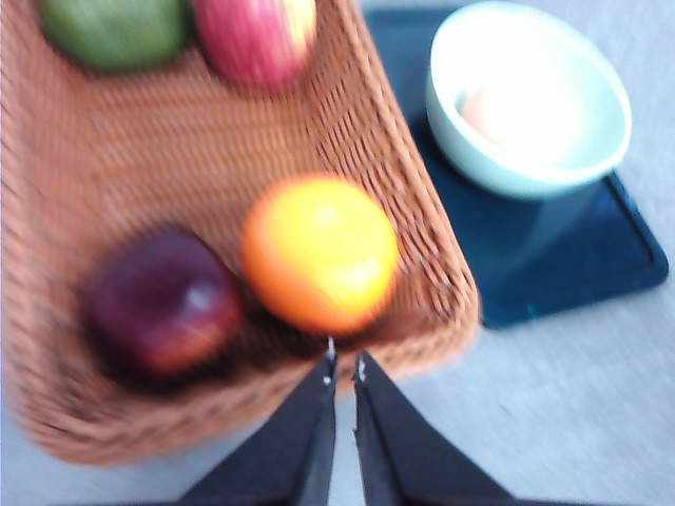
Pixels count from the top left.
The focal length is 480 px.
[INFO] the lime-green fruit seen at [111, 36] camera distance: 0.264 m
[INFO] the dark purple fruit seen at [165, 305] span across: 0.060 m
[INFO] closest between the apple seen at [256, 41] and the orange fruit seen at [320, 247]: The orange fruit
